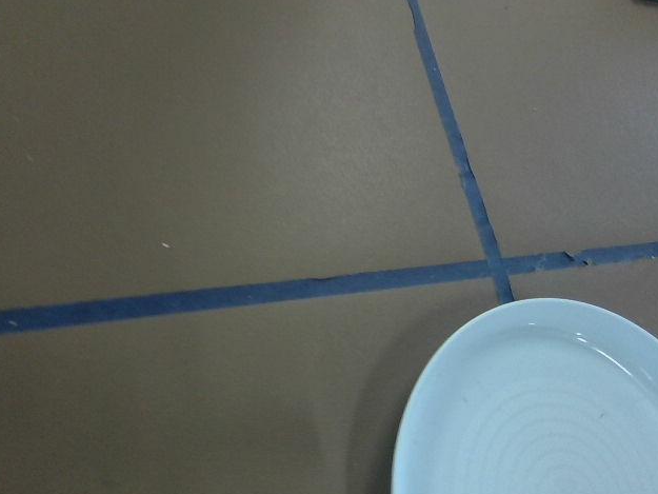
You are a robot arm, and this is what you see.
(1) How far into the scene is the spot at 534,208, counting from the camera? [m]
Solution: From the lens, the spot at 534,208 is about 0.284m away.
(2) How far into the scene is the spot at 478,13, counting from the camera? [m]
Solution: From the lens, the spot at 478,13 is about 0.335m away.
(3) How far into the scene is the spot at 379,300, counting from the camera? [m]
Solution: From the lens, the spot at 379,300 is about 0.240m away.
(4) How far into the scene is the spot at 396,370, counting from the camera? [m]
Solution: From the lens, the spot at 396,370 is about 0.229m away.
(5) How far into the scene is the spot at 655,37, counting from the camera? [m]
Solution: From the lens, the spot at 655,37 is about 0.376m away.
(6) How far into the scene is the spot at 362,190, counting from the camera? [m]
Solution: From the lens, the spot at 362,190 is about 0.261m away.
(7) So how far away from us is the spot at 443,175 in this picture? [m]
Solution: Along the camera's viewing axis, the spot at 443,175 is 0.277m out.
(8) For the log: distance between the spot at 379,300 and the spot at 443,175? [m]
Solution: As the crow flies, the spot at 379,300 to the spot at 443,175 is 0.086m.
